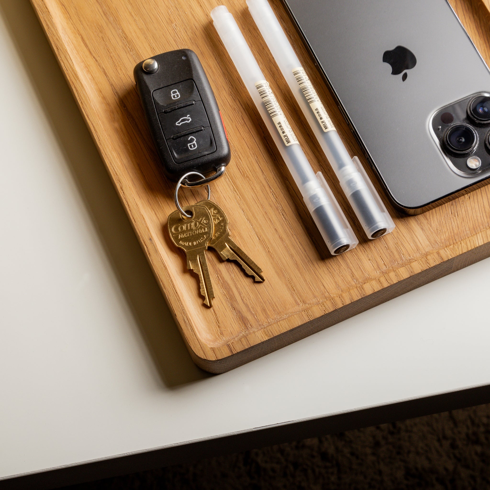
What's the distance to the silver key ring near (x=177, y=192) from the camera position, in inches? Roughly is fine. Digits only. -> 14
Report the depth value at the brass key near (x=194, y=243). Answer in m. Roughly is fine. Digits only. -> 0.35
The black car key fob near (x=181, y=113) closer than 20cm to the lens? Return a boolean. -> False
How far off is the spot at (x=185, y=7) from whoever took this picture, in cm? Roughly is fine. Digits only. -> 39
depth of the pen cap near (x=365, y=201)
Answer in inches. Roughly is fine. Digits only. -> 14
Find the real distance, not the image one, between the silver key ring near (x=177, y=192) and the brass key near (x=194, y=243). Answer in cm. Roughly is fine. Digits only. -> 3
